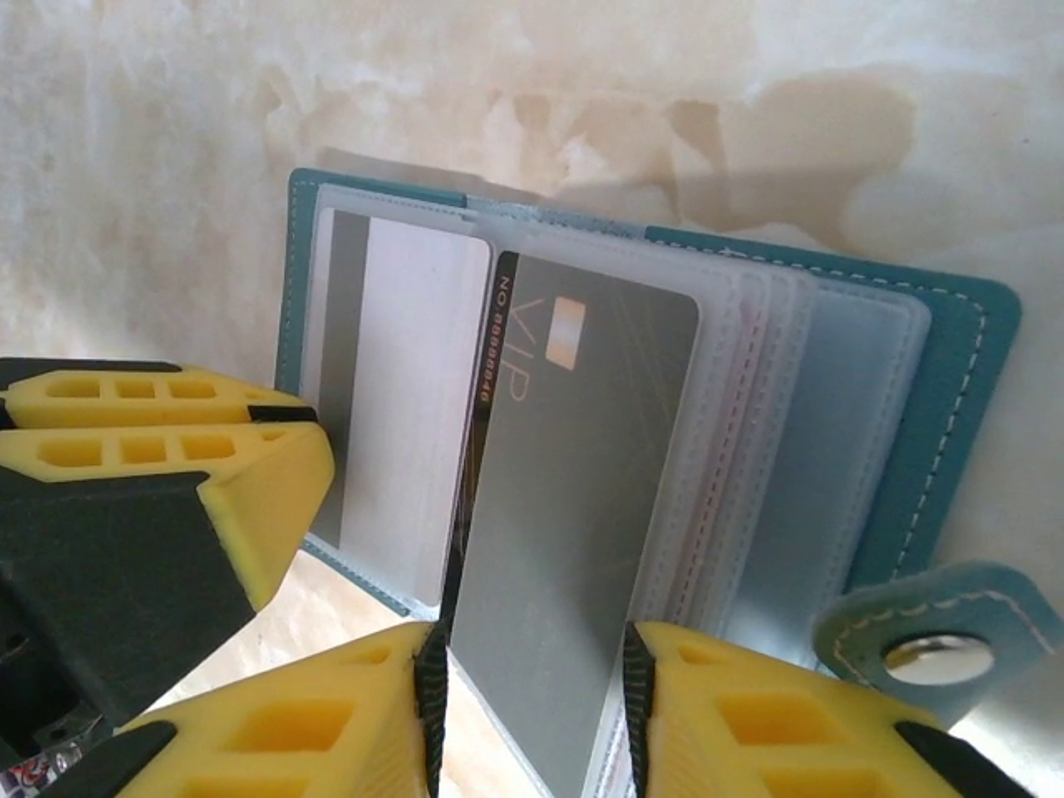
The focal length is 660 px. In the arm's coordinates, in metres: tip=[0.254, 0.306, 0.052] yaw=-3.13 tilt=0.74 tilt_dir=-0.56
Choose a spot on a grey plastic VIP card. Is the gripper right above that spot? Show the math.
Grey plastic VIP card: pixel (574, 501)
Spot straight below the gripper: (598, 615)
Offset right in the image ≈ -0.007 m
Offset up in the image ≈ 0.018 m
Image right, in the arm's axes = (cos(yaw), sin(yaw)) = (cos(-3.13), sin(-3.13)) = (-1.000, -0.012)
Image up, in the arm's axes = (-sin(yaw), cos(yaw)) = (0.012, -1.000)
Move = offset right * image right + offset up * image up = -0.007 * (-1.000, -0.012) + 0.018 * (0.012, -1.000) = (0.007, -0.018) m
Goal = tip + move = (0.254, 0.306) + (0.007, -0.018) = (0.261, 0.288) m
Length of the move = sqrt(0.007^2 + (-0.018)^2) = 0.019 m
Lined up (within 0.02 m)? 0.019 < 0.02, so yes
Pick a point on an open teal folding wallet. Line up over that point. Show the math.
Open teal folding wallet: pixel (965, 401)
Spot straight below the gripper: (598, 615)
Offset right in the image ≈ 0.047 m
Offset up in the image ≈ 0.035 m
Image right, in the arm's axes = (cos(yaw), sin(yaw)) = (cos(-3.13), sin(-3.13)) = (-1.000, -0.012)
Image up, in the arm's axes = (-sin(yaw), cos(yaw)) = (0.012, -1.000)
Move = offset right * image right + offset up * image up = 0.047 * (-1.000, -0.012) + 0.035 * (0.012, -1.000) = (-0.047, -0.036) m
Goal = tip + move = (0.254, 0.306) + (-0.047, -0.036) = (0.207, 0.270) m
Length of the move = sqrt((-0.047)^2 + (-0.036)^2) = 0.059 m
Lined up before moving (within 0.02 m)? 0.059 >= 0.02, so no
